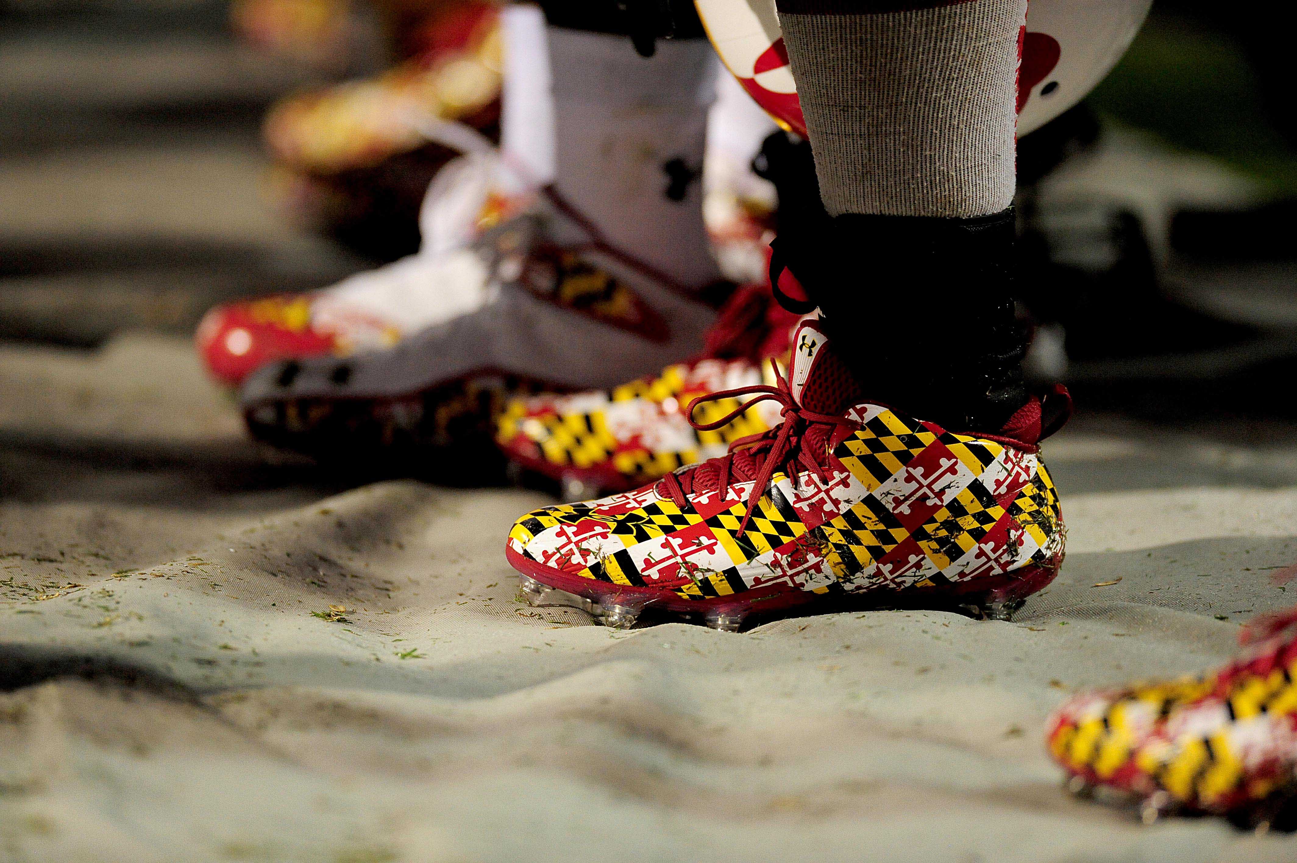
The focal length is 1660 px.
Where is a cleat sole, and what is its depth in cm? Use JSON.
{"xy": [758, 598], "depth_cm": 91.7}
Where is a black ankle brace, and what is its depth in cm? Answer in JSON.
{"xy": [917, 309], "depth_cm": 86.4}
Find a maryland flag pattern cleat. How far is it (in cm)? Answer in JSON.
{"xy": [809, 517], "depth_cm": 90.1}
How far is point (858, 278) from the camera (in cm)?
86.8
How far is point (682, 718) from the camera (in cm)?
79.0
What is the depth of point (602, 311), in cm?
126.1
